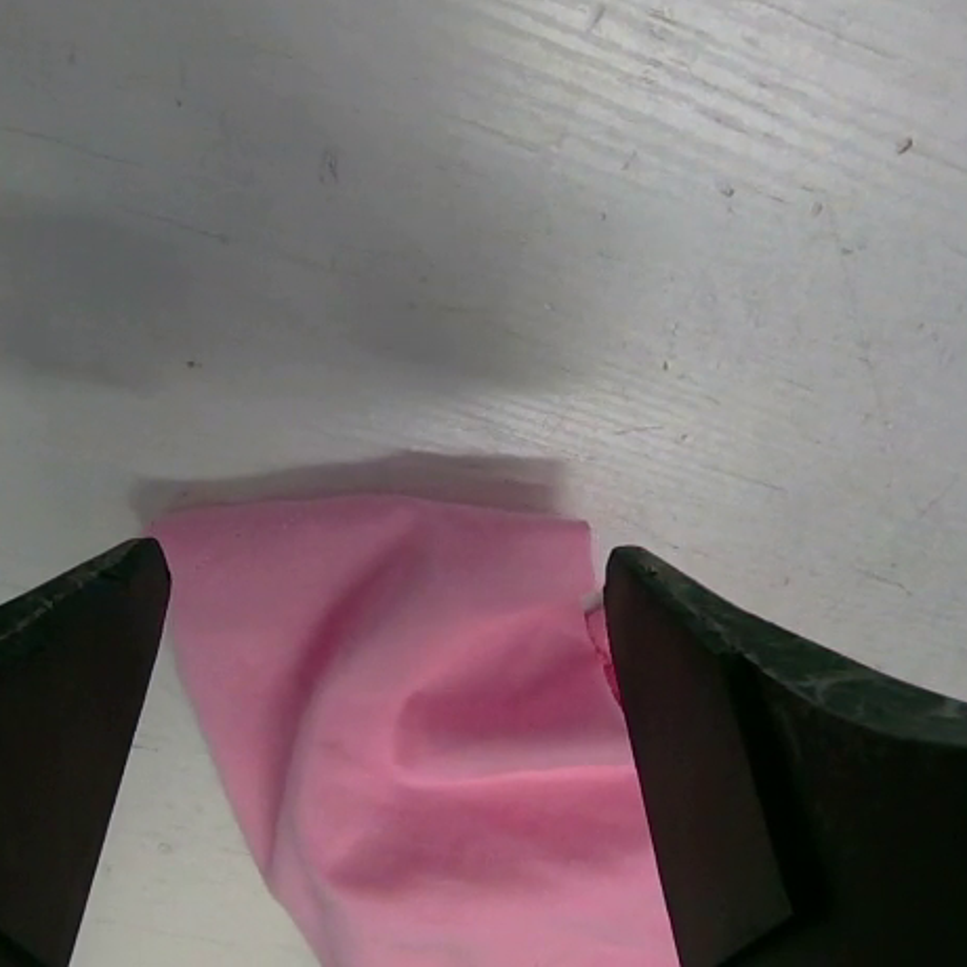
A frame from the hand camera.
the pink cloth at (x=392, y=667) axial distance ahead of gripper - 0.012 meters
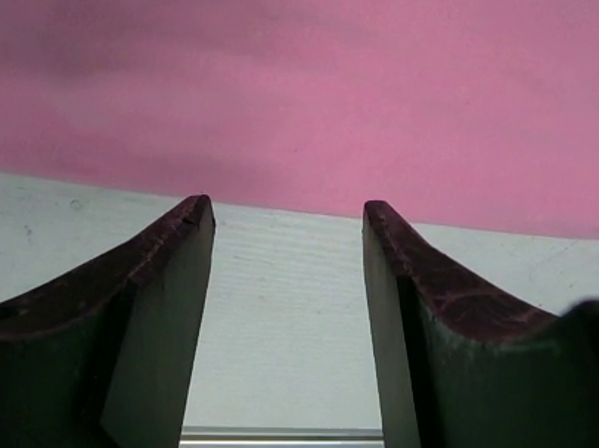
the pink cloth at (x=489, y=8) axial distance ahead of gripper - 0.083 meters
